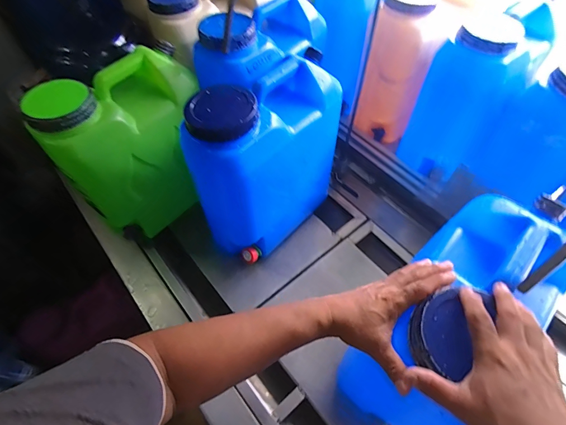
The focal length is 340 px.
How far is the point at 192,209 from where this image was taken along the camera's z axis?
95.7 cm

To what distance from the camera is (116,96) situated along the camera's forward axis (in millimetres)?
693

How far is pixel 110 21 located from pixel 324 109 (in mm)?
666

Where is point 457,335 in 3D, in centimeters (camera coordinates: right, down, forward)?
(19.0, 13.4, 37.1)

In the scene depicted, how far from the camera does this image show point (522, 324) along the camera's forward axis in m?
0.348

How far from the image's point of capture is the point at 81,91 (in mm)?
662

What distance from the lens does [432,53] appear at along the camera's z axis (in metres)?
0.846

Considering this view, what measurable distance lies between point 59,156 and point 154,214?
297 millimetres

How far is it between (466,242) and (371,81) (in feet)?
2.057

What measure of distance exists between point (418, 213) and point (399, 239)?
0.310 ft

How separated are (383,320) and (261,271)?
514 mm

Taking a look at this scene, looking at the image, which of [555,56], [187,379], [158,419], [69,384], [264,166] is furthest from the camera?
[555,56]

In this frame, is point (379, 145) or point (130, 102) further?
point (379, 145)

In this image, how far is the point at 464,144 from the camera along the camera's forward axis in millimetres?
824

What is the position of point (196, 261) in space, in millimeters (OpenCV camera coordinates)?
(-230, 130, 910)

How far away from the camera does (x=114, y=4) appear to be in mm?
917

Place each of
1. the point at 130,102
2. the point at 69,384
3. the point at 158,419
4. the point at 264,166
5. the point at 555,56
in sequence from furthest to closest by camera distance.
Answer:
1. the point at 555,56
2. the point at 130,102
3. the point at 264,166
4. the point at 158,419
5. the point at 69,384

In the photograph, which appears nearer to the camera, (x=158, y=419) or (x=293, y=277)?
(x=158, y=419)

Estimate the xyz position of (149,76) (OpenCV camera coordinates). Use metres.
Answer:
(-0.274, -0.277, 0.698)

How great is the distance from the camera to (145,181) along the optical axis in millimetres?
781

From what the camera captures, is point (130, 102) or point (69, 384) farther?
point (130, 102)

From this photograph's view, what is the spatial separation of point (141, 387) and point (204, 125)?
1.211 feet

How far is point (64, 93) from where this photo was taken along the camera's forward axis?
0.651 meters
